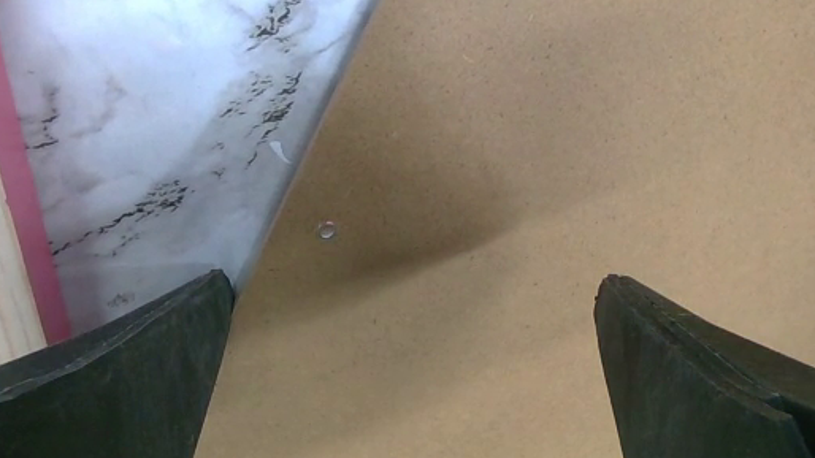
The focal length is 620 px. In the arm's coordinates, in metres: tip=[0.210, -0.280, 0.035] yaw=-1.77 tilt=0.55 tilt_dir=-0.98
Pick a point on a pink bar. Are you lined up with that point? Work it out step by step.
Pink bar: pixel (0, 110)
Where the gripper would land: (389, 251)
Offset right in the picture ≈ -0.075 m
Offset up in the picture ≈ 0.050 m
Picture right, in the arm's axes = (cos(yaw), sin(yaw)) = (cos(-1.77), sin(-1.77)) = (-0.198, -0.980)
Picture up, in the arm's axes = (-sin(yaw), cos(yaw)) = (0.980, -0.198)
Move = offset right × picture right + offset up × picture up = -0.075 × (-0.198, -0.980) + 0.050 × (0.980, -0.198) = (0.064, 0.064) m
Goal = tip + move = (0.210, -0.280) + (0.064, 0.064) = (0.274, -0.216) m
Distance to move = √(0.064² + 0.064²) = 0.091 m
Lined up (within 0.02 m)? 0.091 ≥ 0.02, so no
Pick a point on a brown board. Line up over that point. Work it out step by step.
Brown board: pixel (652, 56)
Where the gripper would land: (389, 251)
Offset right in the picture ≈ 0.077 m
Offset up in the picture ≈ 0.045 m
Picture right, in the arm's axes = (cos(yaw), sin(yaw)) = (cos(-1.77), sin(-1.77)) = (-0.198, -0.980)
Picture up, in the arm's axes = (-sin(yaw), cos(yaw)) = (0.980, -0.198)
Move = offset right × picture right + offset up × picture up = 0.077 × (-0.198, -0.980) + 0.045 × (0.980, -0.198) = (0.029, -0.084) m
Goal = tip + move = (0.210, -0.280) + (0.029, -0.084) = (0.239, -0.364) m
Distance to move = √(0.029² + (-0.084)²) = 0.089 m
Lined up before the move (within 0.02 m)? 0.089 ≥ 0.02, so no
